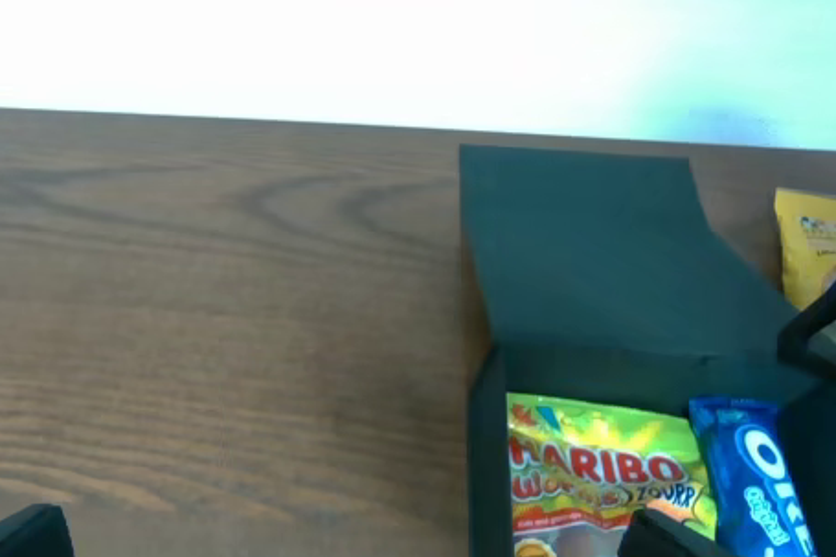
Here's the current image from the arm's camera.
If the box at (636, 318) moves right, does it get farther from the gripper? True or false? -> True
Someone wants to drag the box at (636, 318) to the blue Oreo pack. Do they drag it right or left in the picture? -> Right
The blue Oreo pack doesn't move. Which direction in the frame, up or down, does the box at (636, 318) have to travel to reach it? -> Down
